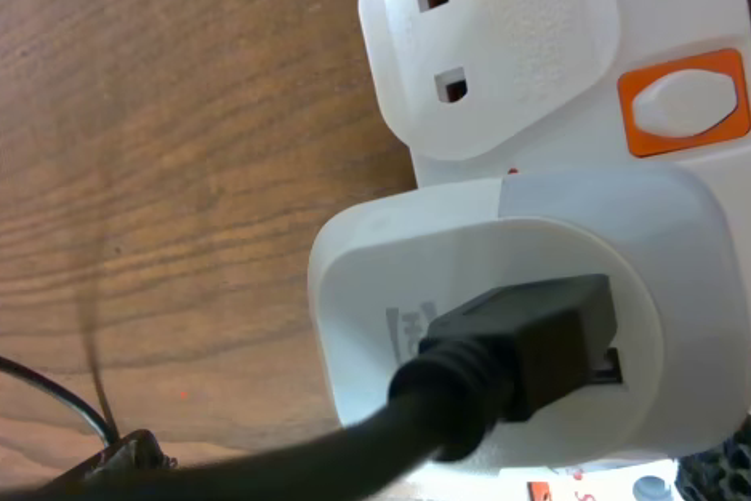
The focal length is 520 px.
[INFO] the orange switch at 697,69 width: 0.021 m.
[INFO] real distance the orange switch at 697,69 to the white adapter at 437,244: 0.057 m.
